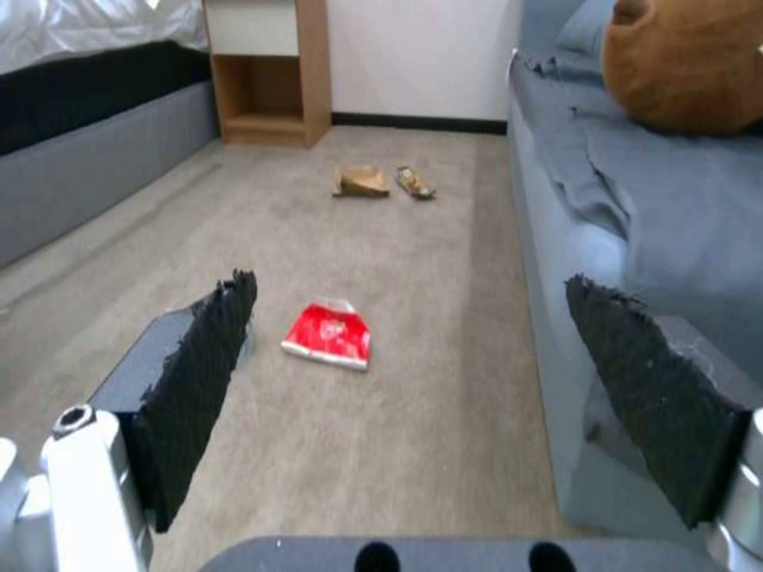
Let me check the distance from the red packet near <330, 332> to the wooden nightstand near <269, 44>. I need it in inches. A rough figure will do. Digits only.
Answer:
45
